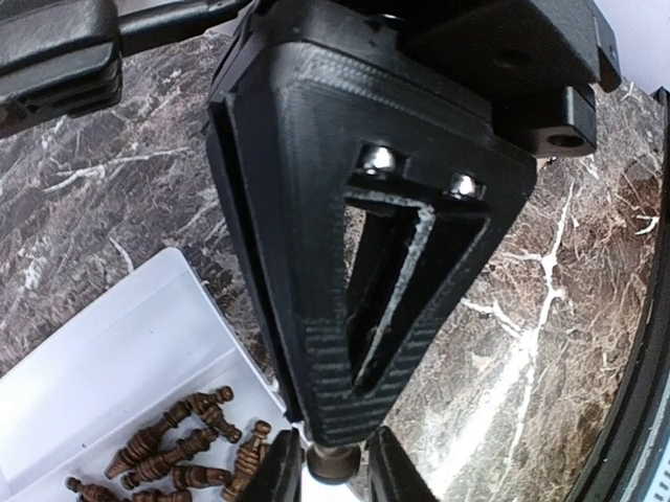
Prompt: From the wrist cam's point of view, where is the pawn seen at x=77, y=486 relative to the gripper's aim, horizontally and vertically (cm)? Answer in a sentence.
Response: Go 18.0 centimeters to the left and 13.7 centimeters down.

